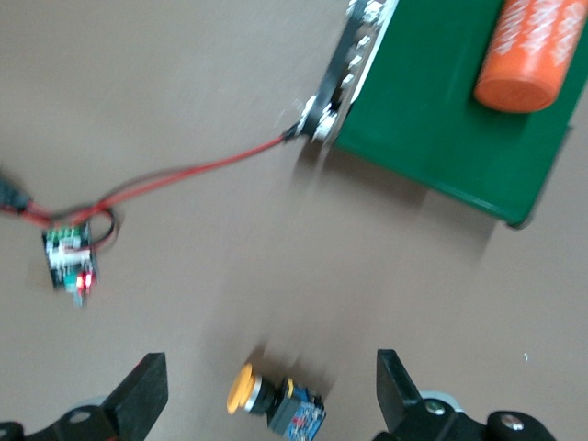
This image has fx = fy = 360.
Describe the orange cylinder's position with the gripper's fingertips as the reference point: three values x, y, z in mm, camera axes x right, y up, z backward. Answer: (161, 182, -56)
